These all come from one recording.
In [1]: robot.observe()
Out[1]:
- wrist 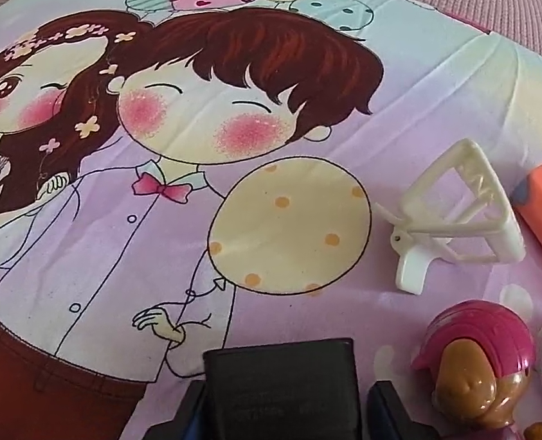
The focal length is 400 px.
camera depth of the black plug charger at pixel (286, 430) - 8.9 centimeters
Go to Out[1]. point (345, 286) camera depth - 14.1 centimeters
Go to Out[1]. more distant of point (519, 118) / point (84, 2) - point (84, 2)
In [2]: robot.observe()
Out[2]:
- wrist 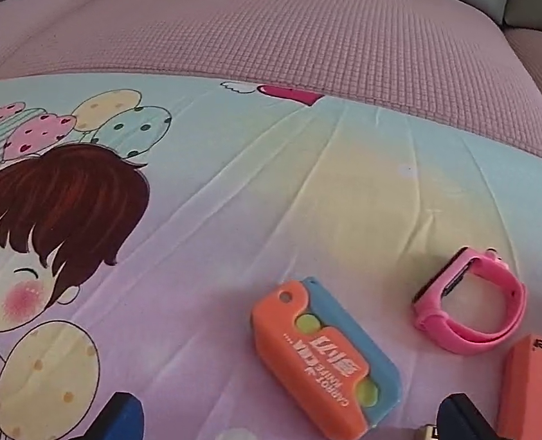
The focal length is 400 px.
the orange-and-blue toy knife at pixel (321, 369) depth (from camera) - 14.5 centimeters
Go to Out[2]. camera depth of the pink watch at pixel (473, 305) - 18.3 centimeters
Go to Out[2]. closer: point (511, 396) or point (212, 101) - point (511, 396)
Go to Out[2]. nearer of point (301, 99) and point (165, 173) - point (165, 173)
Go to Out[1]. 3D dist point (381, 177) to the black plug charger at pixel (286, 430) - 11.5 centimeters
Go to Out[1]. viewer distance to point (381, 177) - 16.7 centimeters
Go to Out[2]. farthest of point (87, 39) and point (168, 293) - point (87, 39)
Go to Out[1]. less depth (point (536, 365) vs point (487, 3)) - point (536, 365)
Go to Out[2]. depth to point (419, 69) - 36.5 centimeters
